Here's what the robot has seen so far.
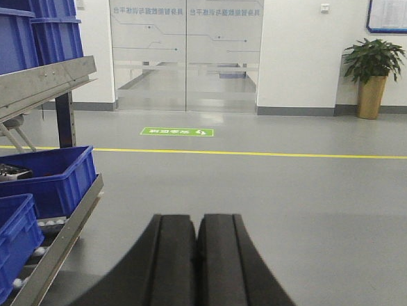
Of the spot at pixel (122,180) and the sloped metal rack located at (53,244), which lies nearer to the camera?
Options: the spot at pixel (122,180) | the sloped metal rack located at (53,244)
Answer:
the sloped metal rack located at (53,244)
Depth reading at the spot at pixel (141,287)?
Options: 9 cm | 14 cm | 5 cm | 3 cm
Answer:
9 cm
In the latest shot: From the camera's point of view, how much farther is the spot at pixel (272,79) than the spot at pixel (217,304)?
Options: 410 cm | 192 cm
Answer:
410 cm
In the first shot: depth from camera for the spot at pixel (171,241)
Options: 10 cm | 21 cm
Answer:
10 cm
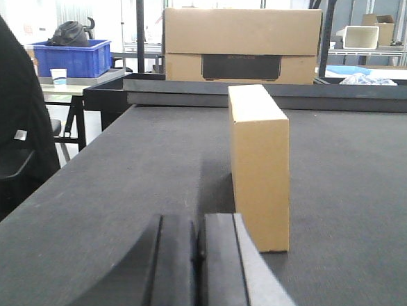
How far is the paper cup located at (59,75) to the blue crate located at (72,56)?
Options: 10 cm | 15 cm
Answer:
15 cm
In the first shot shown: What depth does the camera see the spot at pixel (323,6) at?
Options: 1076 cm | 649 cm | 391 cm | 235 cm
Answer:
391 cm
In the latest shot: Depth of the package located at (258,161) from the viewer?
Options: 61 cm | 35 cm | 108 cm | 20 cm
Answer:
35 cm
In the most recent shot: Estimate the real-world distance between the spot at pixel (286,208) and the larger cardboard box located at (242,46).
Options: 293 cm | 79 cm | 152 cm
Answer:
79 cm
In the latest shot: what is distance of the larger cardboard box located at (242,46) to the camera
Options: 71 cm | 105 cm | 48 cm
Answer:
105 cm
